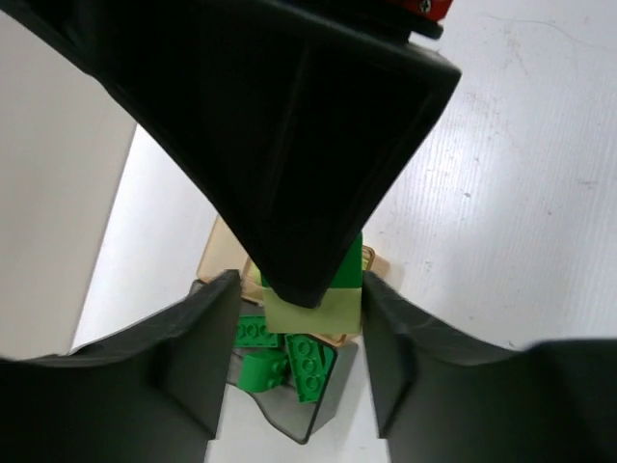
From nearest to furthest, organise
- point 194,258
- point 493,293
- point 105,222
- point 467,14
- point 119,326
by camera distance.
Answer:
point 493,293 → point 467,14 → point 194,258 → point 119,326 → point 105,222

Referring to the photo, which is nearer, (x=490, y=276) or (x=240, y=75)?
(x=240, y=75)

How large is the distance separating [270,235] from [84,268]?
515 mm

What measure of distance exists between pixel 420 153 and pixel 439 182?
34mm

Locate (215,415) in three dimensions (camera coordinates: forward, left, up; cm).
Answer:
(11.6, 3.0, -5.5)

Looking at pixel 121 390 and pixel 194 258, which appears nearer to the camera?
pixel 121 390

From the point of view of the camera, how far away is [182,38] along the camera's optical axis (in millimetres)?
68

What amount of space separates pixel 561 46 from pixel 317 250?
0.343 metres

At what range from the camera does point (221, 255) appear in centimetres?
42.8

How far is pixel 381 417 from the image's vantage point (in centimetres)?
10.3

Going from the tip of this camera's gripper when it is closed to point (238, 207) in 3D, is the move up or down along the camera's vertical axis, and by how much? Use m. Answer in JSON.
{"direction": "up", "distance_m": 0.023}

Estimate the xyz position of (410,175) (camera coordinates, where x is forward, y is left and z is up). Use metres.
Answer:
(0.352, -0.092, 0.058)

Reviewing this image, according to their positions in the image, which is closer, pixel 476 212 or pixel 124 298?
pixel 476 212

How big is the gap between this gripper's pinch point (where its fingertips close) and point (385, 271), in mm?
206

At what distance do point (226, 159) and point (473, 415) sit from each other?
67 mm

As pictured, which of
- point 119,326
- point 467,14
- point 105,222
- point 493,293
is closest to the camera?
point 493,293

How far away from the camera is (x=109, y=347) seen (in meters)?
0.075

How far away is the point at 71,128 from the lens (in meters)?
0.462

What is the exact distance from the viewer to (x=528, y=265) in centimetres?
29.7

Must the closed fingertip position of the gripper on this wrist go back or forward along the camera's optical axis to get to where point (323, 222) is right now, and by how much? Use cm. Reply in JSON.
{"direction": "back", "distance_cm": 5.9}

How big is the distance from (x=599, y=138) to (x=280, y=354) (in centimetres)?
32.6

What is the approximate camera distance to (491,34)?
0.341 m

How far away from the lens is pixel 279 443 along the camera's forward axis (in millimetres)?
361

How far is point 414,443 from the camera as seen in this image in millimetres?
74

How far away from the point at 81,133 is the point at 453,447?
21.47 inches

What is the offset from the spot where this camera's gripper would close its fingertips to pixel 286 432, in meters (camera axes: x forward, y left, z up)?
(0.144, 0.013, -0.137)

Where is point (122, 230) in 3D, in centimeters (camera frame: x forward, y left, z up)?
(50.7, 25.4, 0.9)
